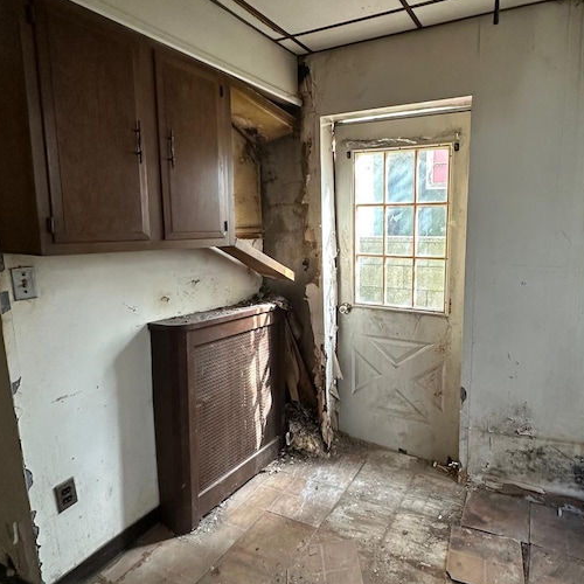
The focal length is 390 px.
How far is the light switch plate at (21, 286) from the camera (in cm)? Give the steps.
Edges: (21, 266), (25, 300)
Real size ≈ 12.8 cm
Size in pixels = √((25 − 21)² + (300 − 266)²) = 34 px
Depth = focal length × real size / size in pixels = 390 × 12.8 / 34 = 146.8 cm
